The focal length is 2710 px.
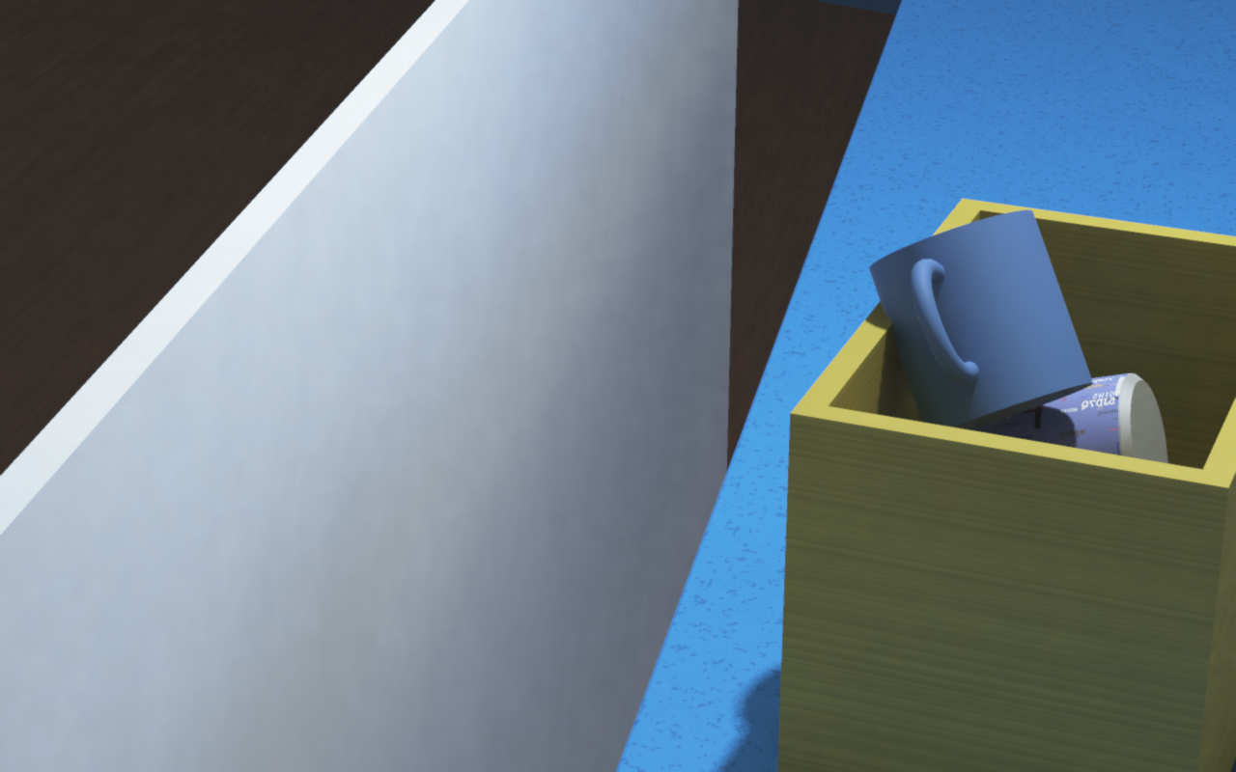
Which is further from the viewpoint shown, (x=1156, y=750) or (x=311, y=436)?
(x=311, y=436)

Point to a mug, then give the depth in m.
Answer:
[980, 322], 1.302 m

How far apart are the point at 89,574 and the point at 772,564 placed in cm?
54.2

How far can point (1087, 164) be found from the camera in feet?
7.17

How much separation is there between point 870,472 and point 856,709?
0.415 ft

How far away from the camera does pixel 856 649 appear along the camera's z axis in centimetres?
127.6

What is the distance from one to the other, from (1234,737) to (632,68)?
3.345 feet

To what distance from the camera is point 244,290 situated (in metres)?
1.29

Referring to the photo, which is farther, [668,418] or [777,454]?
[668,418]

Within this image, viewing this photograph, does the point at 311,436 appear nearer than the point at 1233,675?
No

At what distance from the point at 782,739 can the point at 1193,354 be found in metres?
0.33

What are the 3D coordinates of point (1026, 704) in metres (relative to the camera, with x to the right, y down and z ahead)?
(0.189, 0.148, 1.253)

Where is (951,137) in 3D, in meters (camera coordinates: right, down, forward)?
(0.277, -0.206, 2.244)

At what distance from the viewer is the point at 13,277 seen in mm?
4197

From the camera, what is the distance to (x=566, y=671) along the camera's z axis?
2181mm

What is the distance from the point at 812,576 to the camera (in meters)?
1.27

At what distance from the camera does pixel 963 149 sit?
2219mm

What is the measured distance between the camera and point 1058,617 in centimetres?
122.9
